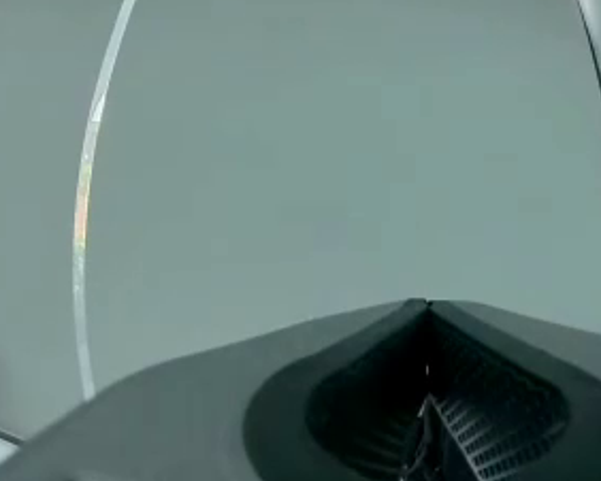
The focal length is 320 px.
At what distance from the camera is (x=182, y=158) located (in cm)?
84.5

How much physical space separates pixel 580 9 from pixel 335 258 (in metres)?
1.45

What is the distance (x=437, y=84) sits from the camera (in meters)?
0.81

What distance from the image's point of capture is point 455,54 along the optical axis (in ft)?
2.63

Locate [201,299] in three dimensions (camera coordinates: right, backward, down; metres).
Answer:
(-0.243, -0.850, 0.145)

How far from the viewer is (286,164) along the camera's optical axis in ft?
2.73

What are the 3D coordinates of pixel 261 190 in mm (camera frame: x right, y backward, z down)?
(-101, -838, -122)

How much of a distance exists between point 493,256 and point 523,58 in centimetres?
70.9

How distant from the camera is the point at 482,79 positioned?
2.629ft

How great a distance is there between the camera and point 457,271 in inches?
32.34

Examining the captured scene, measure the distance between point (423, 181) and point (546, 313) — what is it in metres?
0.58

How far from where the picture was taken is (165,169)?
84.9 cm

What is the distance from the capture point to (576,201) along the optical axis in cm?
80.4

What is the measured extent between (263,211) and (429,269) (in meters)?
0.45

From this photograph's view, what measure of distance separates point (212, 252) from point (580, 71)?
140.3 cm

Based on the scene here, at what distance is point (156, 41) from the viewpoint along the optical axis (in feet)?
2.77

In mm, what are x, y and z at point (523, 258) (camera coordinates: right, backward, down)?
(639, -818, 89)

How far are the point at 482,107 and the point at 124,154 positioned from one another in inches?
40.62
